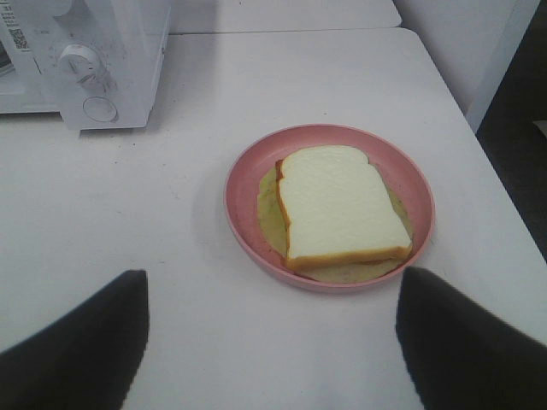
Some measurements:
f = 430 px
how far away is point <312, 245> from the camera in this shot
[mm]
About 362 mm.
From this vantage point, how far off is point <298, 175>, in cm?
About 41.5 cm.
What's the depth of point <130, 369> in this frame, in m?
About 0.105 m.
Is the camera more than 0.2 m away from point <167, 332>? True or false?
True.
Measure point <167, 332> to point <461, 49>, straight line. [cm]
About 51.4 cm.
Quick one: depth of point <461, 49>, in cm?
About 58.4 cm.
